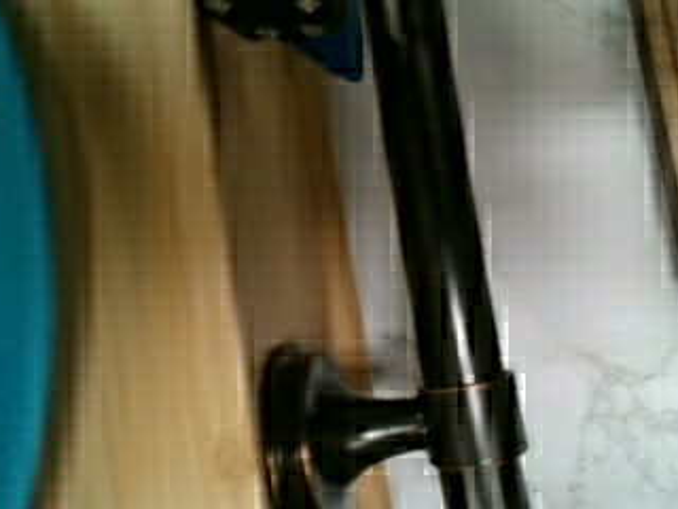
[request] Is the distance from the camera to the handle at (441,244) greater than the distance to pixel (111,314)?
[reply] yes
[request] Is the distance from the camera to pixel (304,136) greater than the distance to pixel (41,397)?
[reply] yes
[request] Is the distance from the camera to pixel (168,361) greater than the distance to pixel (617,302)?
[reply] no
[request] Is the distance from the camera to pixel (204,367) greater than the distance to pixel (452,342)?
[reply] no
